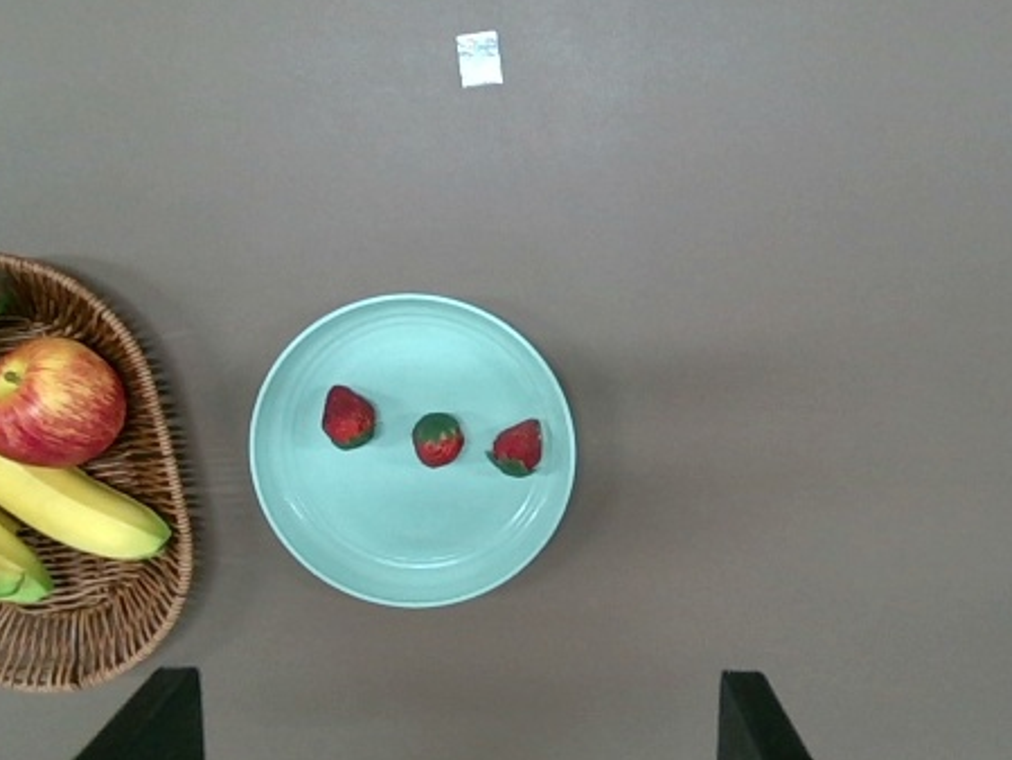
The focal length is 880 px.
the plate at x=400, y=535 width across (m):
0.200
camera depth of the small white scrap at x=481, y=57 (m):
0.514
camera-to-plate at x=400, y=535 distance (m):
0.563
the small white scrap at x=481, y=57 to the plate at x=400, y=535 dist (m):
0.300
